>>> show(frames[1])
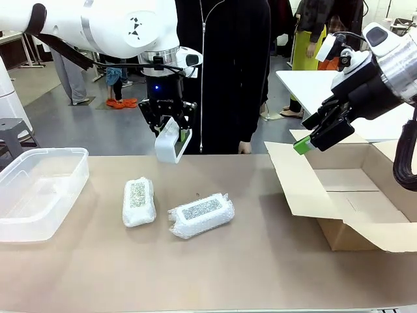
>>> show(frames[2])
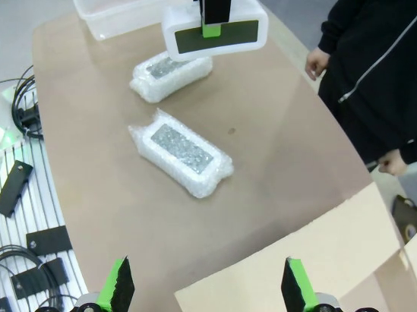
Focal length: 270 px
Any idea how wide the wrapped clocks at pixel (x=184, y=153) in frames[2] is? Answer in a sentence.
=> In reality, the wrapped clocks at pixel (x=184, y=153) in frames[2] is 0.082m wide.
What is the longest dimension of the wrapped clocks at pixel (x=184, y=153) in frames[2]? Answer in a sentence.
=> The longest visible dimension of the wrapped clocks at pixel (x=184, y=153) in frames[2] is 0.157m.
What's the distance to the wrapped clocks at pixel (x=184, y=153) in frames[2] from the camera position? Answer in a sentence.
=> The scene depth at the wrapped clocks at pixel (x=184, y=153) in frames[2] is 0.452m.
